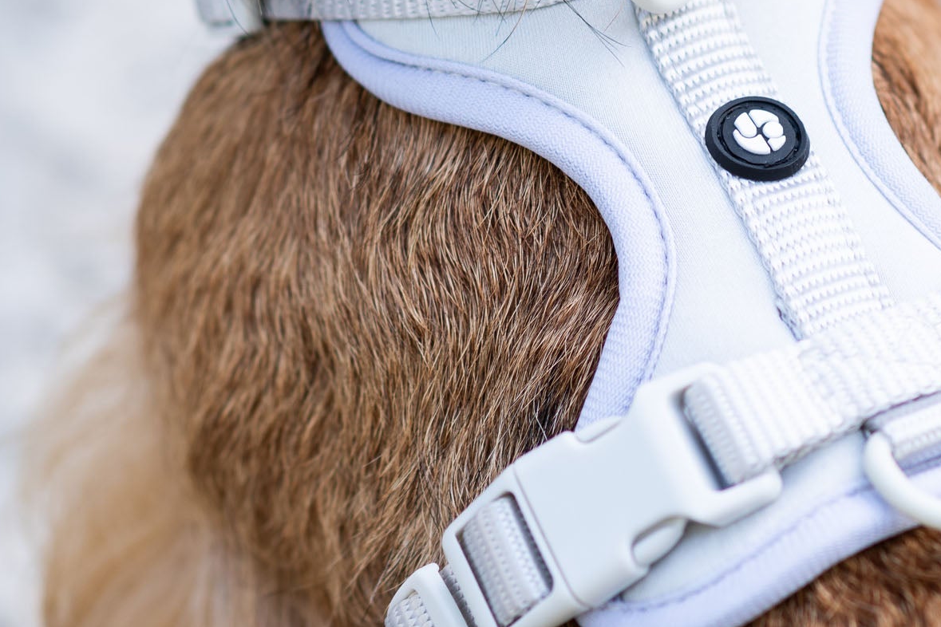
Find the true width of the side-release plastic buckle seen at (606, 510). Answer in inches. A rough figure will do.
1 inch.

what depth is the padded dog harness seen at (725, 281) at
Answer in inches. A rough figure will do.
18 inches.

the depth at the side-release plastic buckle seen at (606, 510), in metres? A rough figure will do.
0.44 metres.

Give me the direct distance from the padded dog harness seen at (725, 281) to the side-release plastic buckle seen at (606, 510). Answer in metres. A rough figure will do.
0.05 metres.

